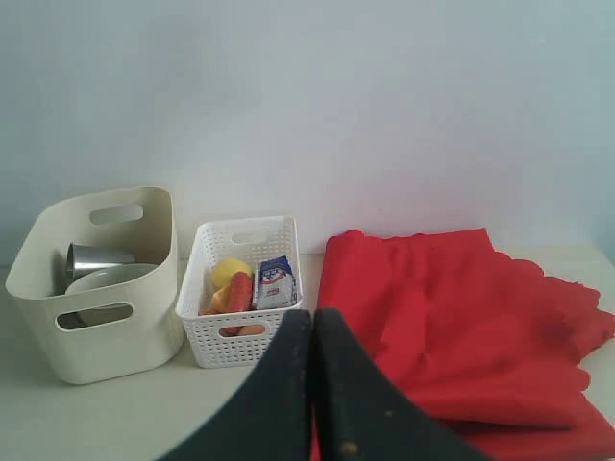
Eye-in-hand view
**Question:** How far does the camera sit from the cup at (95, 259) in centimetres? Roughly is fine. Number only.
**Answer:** 65

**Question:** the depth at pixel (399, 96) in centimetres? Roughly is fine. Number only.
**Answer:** 63

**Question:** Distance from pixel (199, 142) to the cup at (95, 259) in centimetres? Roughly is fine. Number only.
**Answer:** 22

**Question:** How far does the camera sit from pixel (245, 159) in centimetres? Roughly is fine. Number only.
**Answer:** 70

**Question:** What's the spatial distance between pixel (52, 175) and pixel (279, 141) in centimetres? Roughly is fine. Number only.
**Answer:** 35

